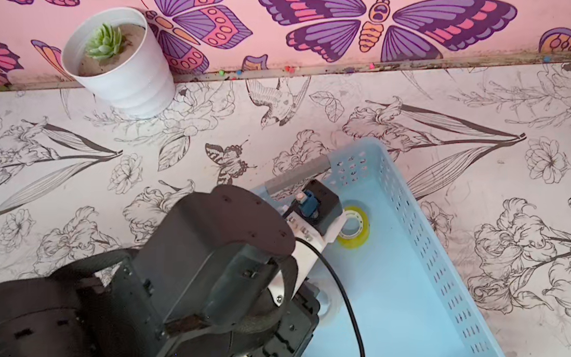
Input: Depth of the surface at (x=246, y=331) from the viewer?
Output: Around 0.225 m.
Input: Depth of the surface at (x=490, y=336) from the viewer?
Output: Around 0.288 m.
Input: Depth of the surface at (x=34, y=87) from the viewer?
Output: Around 0.744 m.
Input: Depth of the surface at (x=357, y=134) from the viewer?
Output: Around 0.510 m.
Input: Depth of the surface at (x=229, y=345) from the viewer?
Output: Around 0.218 m.
